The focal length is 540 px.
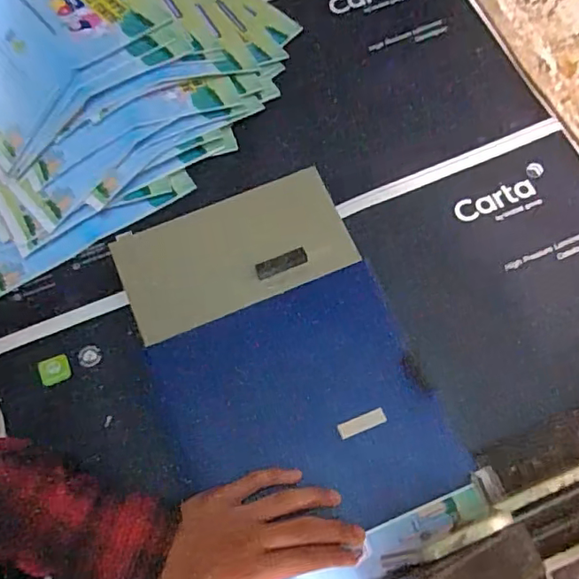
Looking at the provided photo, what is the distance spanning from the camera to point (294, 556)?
35.5 centimetres

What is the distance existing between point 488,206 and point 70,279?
404 mm

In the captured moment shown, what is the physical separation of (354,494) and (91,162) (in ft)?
1.242

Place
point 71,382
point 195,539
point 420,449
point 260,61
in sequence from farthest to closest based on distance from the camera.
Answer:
point 260,61, point 71,382, point 420,449, point 195,539

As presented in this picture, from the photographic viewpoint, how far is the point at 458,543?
262mm

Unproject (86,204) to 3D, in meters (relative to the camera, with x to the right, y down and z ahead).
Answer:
(-0.188, -0.074, 0.520)

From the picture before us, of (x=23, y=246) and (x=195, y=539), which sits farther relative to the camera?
(x=23, y=246)

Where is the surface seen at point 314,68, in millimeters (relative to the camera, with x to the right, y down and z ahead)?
(27, -225, 614)

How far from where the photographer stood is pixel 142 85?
539 millimetres

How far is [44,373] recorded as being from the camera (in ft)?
1.570

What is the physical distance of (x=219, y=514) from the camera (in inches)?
14.59

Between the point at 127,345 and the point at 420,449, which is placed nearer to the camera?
the point at 420,449

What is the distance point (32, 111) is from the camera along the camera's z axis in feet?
1.769

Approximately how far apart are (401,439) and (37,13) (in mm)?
517

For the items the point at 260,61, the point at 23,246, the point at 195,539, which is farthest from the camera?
the point at 260,61

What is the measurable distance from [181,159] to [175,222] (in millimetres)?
76

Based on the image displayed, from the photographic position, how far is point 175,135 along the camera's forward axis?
0.545 meters

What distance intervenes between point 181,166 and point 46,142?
0.124 m

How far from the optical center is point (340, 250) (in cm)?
48.8

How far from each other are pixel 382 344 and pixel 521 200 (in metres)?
0.208

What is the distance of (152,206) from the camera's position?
54.5 cm

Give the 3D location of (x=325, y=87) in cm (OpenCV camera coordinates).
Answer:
(3.7, -20.4, 60.4)

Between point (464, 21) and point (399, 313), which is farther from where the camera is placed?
point (464, 21)
